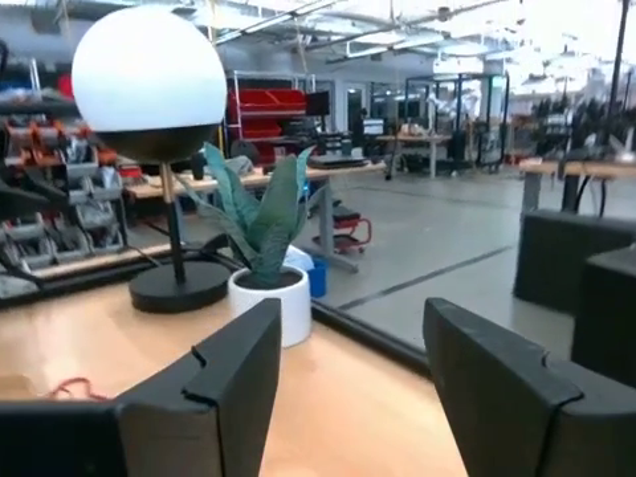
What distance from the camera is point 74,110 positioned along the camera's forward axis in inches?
80.83

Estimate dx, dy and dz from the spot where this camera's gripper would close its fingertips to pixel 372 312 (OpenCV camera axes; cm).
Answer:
(30.7, 40.5, 236.9)

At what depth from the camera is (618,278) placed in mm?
1536

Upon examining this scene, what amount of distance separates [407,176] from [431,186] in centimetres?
59.0

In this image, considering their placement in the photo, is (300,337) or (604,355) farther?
(604,355)

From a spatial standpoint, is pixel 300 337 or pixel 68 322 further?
pixel 68 322

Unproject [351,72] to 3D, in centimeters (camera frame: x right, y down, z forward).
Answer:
(43.3, -214.2, 554.6)

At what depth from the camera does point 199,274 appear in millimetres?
668

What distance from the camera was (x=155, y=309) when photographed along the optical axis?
59.3 cm

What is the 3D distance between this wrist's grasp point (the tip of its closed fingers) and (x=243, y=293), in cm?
38.4

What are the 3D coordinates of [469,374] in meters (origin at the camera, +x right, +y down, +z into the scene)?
(0.029, 0.026, 0.082)

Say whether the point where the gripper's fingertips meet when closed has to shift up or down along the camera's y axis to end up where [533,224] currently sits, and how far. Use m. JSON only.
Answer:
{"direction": "up", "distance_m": 0.097}

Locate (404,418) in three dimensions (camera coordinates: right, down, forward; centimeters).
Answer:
(7.6, 15.8, 37.7)

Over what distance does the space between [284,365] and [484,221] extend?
421.9 cm

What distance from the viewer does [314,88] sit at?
550.3 cm

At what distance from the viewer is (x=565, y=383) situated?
64 mm

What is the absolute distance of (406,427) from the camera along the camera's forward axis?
14.32 inches

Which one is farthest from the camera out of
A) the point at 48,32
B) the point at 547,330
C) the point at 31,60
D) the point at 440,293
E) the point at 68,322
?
the point at 48,32

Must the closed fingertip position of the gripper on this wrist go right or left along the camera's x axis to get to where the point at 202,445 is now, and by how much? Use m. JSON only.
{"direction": "left", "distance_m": 0.023}

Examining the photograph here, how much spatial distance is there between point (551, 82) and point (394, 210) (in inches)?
108.70

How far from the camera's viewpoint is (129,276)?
2.380 ft

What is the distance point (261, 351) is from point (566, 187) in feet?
9.992

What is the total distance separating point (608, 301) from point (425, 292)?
3.959 feet

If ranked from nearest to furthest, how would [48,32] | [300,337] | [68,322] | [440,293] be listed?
[300,337] < [68,322] < [440,293] < [48,32]

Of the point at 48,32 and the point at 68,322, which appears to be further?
the point at 48,32

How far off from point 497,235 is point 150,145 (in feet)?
12.562

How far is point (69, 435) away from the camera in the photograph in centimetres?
3.5
